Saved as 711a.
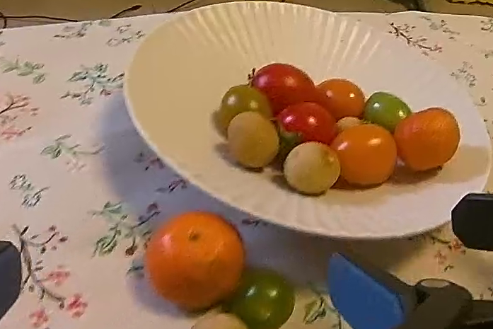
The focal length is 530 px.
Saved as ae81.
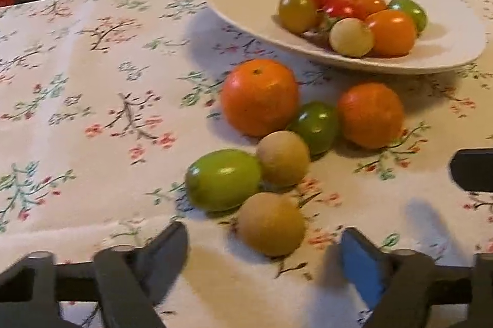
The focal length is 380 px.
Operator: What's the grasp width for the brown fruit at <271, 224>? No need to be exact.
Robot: Approx. 29mm
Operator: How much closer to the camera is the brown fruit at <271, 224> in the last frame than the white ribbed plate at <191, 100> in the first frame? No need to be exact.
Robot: 151mm
